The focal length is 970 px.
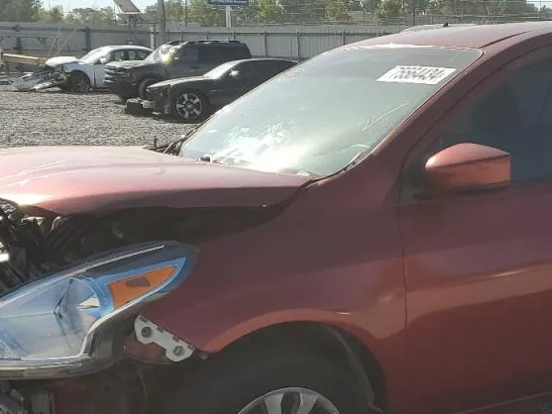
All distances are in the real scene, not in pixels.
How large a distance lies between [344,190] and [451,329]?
0.65 metres

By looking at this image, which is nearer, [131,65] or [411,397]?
[411,397]

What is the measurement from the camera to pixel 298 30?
49392mm

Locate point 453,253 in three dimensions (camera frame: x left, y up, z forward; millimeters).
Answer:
(-644, -164, 3492)

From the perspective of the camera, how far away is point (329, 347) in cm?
345

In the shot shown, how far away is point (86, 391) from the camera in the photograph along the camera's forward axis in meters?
3.12

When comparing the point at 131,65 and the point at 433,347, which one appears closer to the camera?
the point at 433,347

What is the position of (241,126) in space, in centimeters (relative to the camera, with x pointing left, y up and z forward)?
(15, 36, 447)

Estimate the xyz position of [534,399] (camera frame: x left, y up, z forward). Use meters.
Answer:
(-1.04, -0.77, 3.77)

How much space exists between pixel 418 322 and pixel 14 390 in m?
1.38

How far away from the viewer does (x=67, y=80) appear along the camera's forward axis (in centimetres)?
3229

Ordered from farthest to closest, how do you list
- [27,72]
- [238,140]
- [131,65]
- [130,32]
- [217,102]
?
[130,32]
[27,72]
[131,65]
[217,102]
[238,140]

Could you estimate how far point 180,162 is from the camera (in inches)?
152

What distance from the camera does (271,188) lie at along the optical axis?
3334mm

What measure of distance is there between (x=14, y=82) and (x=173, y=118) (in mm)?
16176

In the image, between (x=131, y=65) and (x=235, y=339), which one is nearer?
(x=235, y=339)

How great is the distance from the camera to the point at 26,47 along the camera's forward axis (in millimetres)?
51362

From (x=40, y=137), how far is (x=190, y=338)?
589 inches

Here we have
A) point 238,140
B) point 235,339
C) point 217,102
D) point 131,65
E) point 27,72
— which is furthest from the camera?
point 27,72

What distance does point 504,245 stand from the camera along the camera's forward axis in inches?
141

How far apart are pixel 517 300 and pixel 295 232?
933 millimetres

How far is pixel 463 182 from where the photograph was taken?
3323mm

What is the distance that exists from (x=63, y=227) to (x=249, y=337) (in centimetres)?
79
